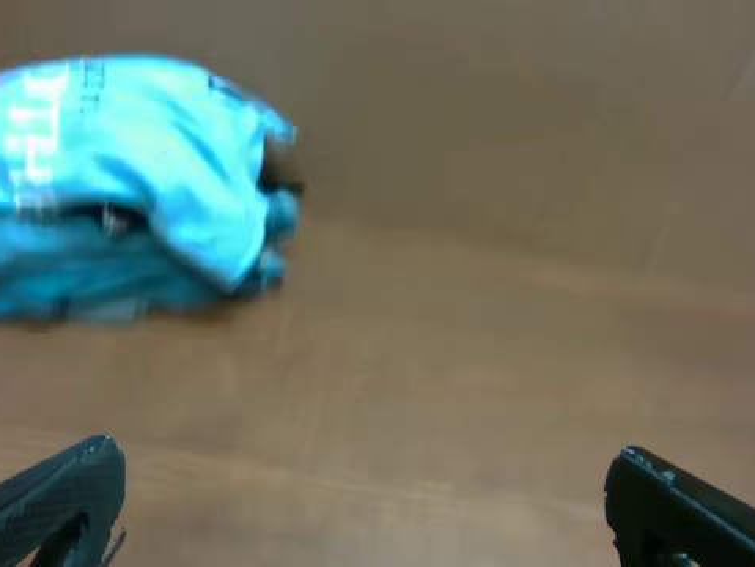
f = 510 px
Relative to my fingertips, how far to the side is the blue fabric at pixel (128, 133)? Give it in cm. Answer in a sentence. The TCP must translate sideways to align with the blue fabric at pixel (128, 133), by 16 cm left.
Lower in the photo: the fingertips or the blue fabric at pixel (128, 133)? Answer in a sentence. The fingertips are lower in the photo.
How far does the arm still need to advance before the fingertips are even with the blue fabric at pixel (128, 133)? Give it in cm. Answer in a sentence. The approach depth from the fingertips to the blue fabric at pixel (128, 133) is about 28 cm.
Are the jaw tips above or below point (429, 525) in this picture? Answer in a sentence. The jaw tips appear above point (429, 525) in the picture.
